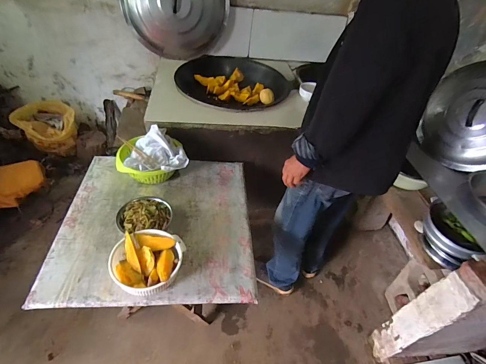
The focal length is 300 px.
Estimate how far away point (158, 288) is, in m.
0.871
